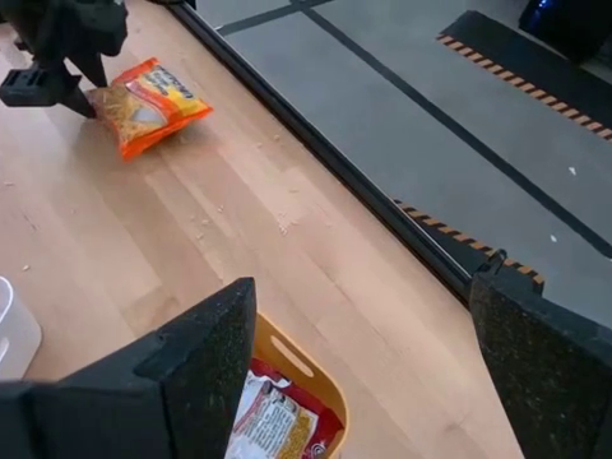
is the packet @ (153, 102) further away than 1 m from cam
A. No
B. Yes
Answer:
A. No
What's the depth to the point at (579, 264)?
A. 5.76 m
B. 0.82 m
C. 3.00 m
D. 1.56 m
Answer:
D. 1.56 m
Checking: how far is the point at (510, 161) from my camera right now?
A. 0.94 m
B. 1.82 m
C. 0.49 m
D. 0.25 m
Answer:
B. 1.82 m
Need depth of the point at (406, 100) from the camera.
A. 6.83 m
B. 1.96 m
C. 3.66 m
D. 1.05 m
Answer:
B. 1.96 m
